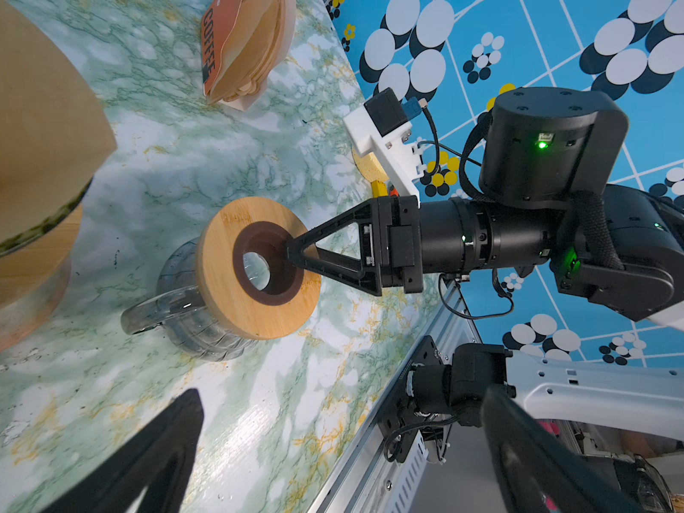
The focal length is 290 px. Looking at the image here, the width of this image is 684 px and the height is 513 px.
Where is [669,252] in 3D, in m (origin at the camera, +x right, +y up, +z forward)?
(0.196, 0.002, 0.172)

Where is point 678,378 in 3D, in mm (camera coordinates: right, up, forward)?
(340, -115, 299)

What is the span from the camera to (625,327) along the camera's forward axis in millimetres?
553

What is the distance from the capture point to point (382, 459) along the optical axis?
0.39 metres

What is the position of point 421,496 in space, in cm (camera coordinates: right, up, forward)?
(11.0, -31.1, 42.1)

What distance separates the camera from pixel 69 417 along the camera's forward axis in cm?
19.8

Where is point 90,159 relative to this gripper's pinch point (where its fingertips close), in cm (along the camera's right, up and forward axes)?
(-8.9, 7.7, 0.4)

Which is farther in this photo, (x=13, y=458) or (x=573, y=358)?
(x=573, y=358)

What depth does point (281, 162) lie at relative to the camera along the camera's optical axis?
39.7cm

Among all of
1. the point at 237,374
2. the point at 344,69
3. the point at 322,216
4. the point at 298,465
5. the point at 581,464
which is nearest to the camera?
the point at 581,464

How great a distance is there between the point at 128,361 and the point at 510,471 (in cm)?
25.6

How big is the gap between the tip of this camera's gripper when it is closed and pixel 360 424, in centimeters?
32.1

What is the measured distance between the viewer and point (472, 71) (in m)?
0.56

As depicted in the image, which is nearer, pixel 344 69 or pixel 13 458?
pixel 13 458

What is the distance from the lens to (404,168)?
23.7 cm

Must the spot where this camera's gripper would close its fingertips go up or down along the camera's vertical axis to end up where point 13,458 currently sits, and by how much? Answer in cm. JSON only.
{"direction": "down", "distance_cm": 6.7}

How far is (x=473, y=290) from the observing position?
2.279 ft

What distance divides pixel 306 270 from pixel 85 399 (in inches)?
6.83

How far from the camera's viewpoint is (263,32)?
311 millimetres

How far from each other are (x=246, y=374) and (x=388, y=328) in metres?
0.25

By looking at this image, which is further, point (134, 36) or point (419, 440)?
point (419, 440)

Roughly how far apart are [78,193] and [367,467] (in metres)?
0.40

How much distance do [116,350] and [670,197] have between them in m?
0.76

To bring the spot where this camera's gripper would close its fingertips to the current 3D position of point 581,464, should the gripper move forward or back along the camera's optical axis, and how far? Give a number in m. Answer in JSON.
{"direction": "back", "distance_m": 0.024}

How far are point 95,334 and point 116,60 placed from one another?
24.3 cm

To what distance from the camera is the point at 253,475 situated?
0.893 feet

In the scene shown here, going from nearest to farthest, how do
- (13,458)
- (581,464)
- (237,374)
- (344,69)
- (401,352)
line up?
(581,464), (13,458), (237,374), (401,352), (344,69)
